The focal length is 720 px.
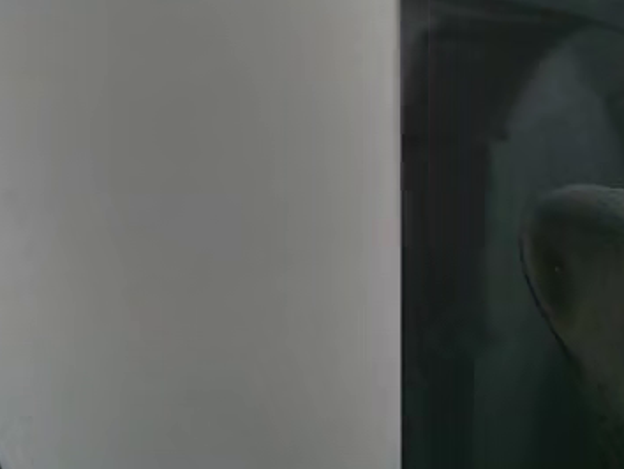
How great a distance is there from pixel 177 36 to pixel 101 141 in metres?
0.01

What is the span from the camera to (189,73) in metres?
0.05

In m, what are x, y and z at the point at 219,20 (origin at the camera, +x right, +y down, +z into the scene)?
(-0.007, -0.016, 0.051)

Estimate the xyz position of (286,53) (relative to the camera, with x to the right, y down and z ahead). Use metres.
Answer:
(-0.002, -0.014, 0.055)

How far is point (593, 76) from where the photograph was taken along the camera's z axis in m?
0.41

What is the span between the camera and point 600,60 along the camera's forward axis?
0.43 m

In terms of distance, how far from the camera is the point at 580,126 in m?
0.37

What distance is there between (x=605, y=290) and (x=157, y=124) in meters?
0.06

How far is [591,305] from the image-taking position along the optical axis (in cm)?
8.4

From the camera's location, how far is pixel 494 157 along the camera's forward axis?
344 mm

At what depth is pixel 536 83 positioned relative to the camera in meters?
0.41

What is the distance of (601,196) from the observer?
0.298ft

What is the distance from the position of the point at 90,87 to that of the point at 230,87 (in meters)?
0.01

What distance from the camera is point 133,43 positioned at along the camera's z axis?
51 mm

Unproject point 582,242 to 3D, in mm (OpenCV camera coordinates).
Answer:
(32, 1, 87)
